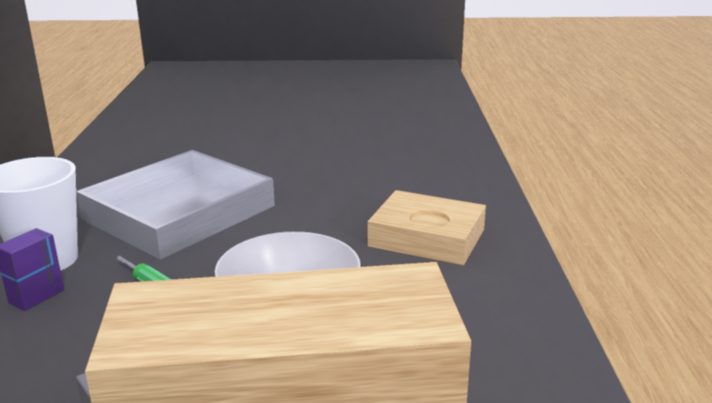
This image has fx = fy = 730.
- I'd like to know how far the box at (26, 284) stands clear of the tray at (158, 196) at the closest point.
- 0.081 m
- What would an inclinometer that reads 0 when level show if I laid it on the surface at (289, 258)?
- 62°
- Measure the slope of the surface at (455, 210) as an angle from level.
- 0°
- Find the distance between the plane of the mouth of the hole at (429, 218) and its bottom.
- 0.005 m
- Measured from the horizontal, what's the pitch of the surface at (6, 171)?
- 82°
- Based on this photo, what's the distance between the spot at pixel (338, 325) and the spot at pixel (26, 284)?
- 0.311 m
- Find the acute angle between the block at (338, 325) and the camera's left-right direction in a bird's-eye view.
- 7°
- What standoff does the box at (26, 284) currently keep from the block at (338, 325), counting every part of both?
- 0.174 m
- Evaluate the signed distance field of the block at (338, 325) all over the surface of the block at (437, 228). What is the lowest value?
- 0.176 m
